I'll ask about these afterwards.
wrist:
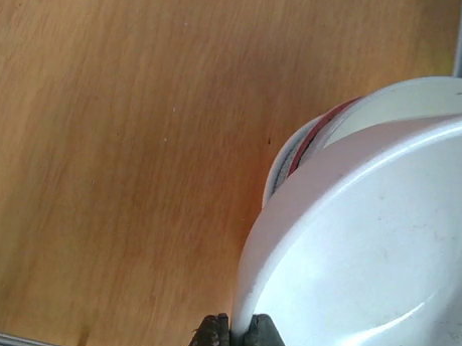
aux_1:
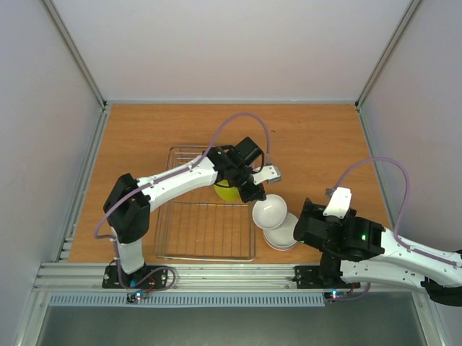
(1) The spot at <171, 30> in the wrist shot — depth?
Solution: Approx. 25.2 centimetres
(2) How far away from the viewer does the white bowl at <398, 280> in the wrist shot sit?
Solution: Approx. 13.4 centimetres
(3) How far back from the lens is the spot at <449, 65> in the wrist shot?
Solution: Approx. 30.9 centimetres
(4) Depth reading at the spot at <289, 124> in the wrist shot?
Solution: Approx. 26.2 centimetres
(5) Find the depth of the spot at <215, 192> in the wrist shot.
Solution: Approx. 24.1 centimetres
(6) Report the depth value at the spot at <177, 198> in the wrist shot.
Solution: Approx. 23.4 centimetres
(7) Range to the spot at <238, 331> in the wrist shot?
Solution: Approx. 8.1 centimetres
